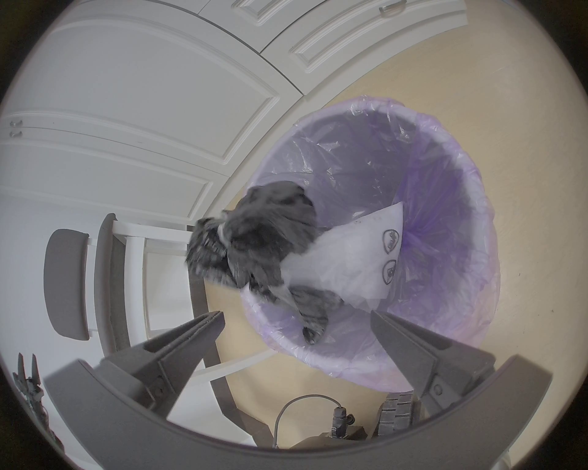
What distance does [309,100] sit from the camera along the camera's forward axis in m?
0.40

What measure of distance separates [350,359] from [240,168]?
660 millimetres

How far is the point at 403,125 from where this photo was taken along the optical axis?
89 mm

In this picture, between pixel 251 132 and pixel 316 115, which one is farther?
pixel 251 132

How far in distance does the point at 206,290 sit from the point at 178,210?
1.621 ft

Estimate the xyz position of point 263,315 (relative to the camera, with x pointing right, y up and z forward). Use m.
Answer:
(-0.031, -0.082, 0.150)

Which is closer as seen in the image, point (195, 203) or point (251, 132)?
point (251, 132)

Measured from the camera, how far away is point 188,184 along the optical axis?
0.55 metres

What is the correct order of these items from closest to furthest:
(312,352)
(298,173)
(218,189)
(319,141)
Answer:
(312,352), (319,141), (298,173), (218,189)

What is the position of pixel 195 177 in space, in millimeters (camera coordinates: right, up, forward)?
(-380, 228, 536)

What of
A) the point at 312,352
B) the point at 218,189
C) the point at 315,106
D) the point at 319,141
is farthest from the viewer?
the point at 218,189

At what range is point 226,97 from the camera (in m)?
0.33

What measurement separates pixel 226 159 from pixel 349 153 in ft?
1.70

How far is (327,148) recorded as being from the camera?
146 millimetres

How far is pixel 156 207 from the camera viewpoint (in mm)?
575

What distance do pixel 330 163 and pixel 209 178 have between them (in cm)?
57.7

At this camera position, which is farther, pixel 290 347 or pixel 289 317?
pixel 289 317

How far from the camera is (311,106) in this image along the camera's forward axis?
1.392ft

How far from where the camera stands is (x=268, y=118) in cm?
43.1

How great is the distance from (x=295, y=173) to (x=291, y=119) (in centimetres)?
43.0

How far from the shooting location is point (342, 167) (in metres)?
0.16

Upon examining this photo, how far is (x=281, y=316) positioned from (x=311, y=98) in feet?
1.88

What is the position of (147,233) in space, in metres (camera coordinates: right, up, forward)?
(-0.297, 0.006, 0.252)
